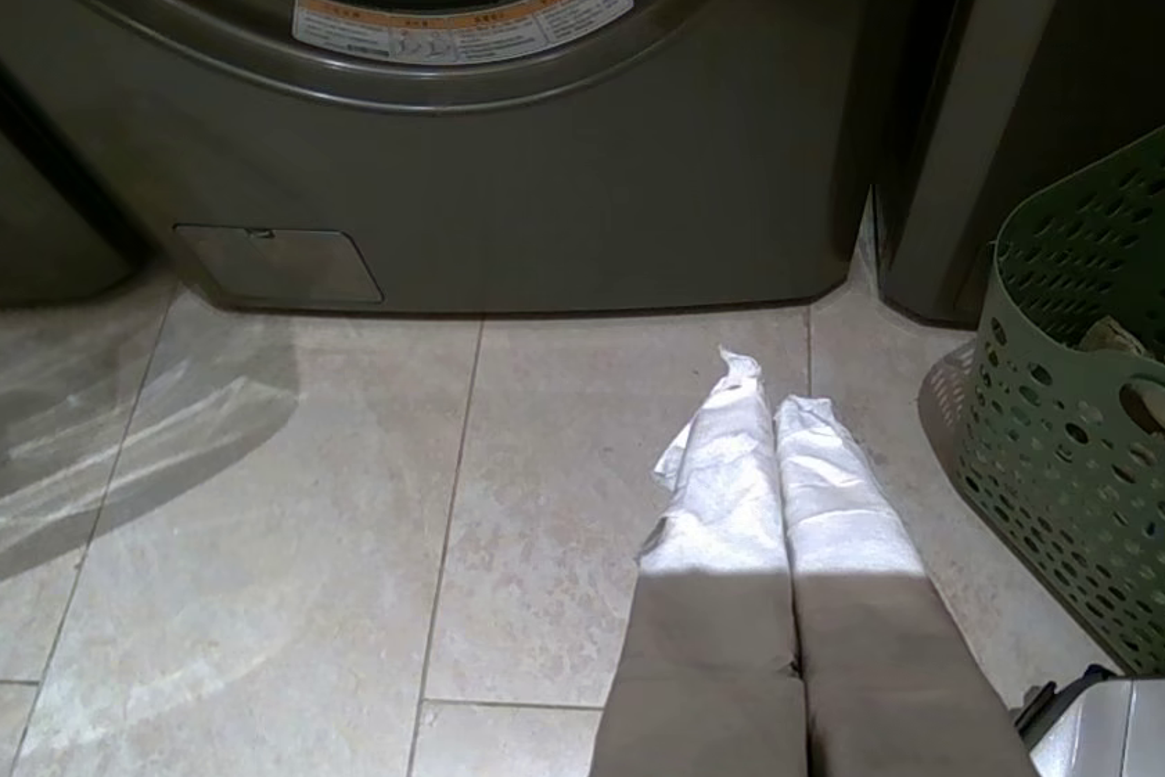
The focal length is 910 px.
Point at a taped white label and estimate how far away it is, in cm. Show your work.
Position in the image: (567, 11)
Edges: (296, 38), (632, 3)
Apparent span = sqrt((632 - 296)**2 + (38 - 3)**2) = 338 px
Physical span ~ 23.2 cm
Distance = focal length * physical span / apparent span = 910 * 23.2 / 338 = 62.5 cm
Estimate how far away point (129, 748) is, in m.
0.750
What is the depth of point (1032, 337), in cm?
56.0
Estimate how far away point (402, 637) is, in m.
0.785
